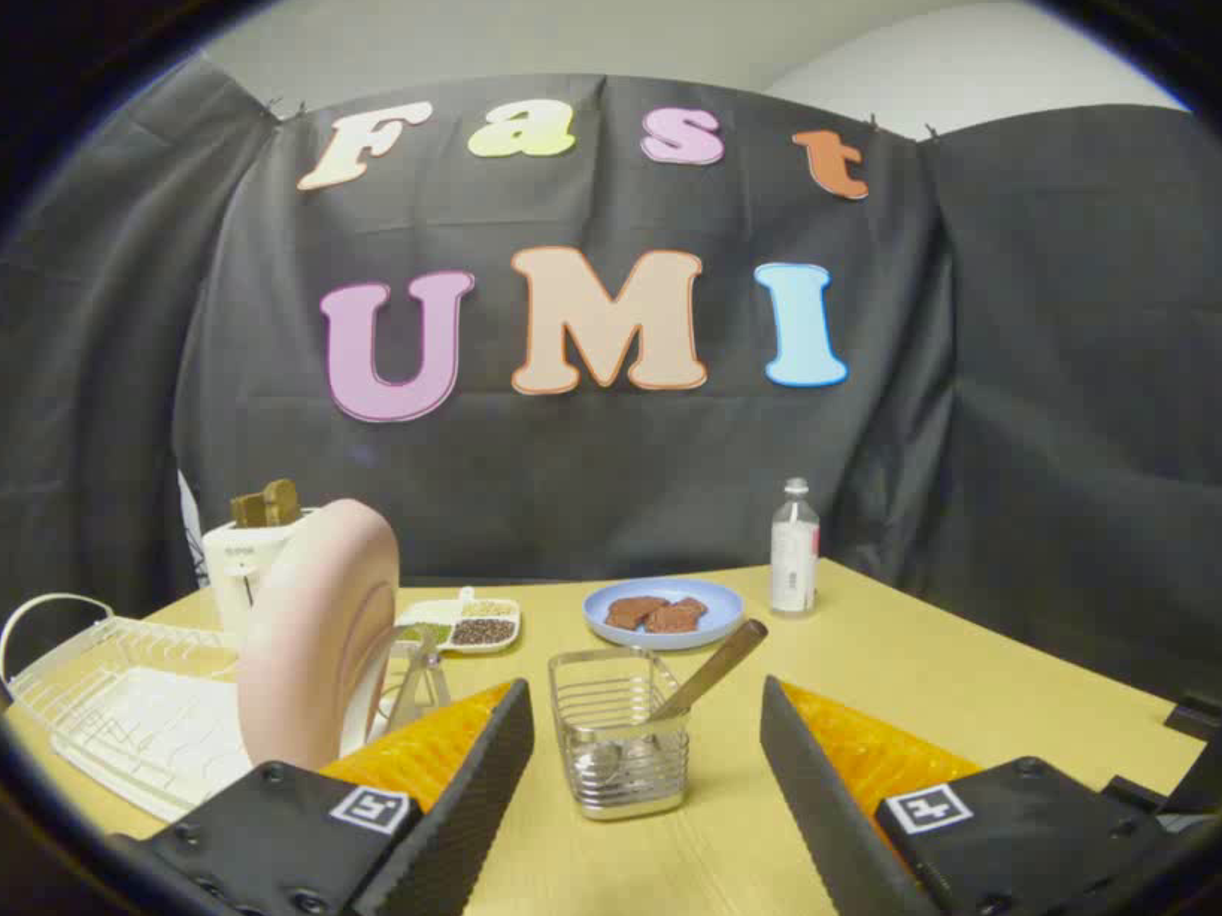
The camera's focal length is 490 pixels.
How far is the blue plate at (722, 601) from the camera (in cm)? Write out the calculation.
Physical size ≈ 20.3 cm
Edges: (585, 614), (742, 614)
Apparent size = 742 - 585 = 157 px
Distance = focal length * physical size / apparent size = 490 * 20.3 / 157 = 63.4 cm
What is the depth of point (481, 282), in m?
0.795
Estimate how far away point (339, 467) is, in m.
0.768
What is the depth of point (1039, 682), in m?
0.356
